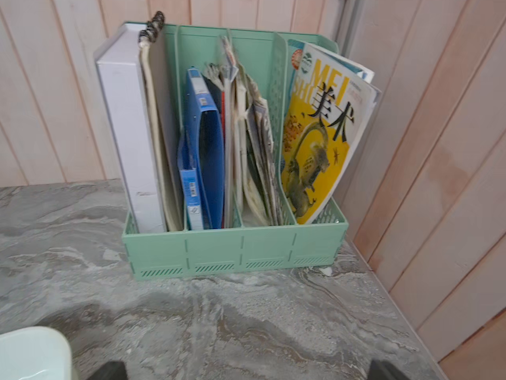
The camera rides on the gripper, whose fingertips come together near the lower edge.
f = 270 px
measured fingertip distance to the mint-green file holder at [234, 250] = 30.3 cm
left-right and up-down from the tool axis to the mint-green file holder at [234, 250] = 2.5 cm to the left, then 12.3 cm down
